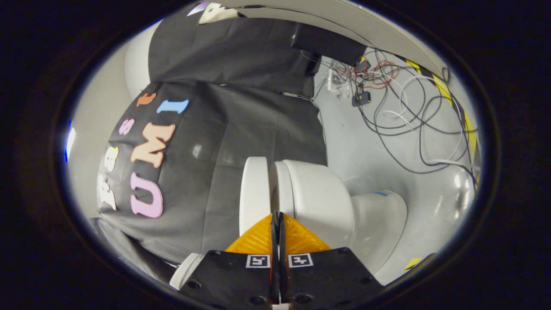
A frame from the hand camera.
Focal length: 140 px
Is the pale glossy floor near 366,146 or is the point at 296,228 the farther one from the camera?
The pale glossy floor near 366,146

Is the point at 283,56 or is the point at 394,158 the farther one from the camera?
The point at 283,56

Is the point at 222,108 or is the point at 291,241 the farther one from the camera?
The point at 222,108

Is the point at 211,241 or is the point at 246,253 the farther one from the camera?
The point at 211,241

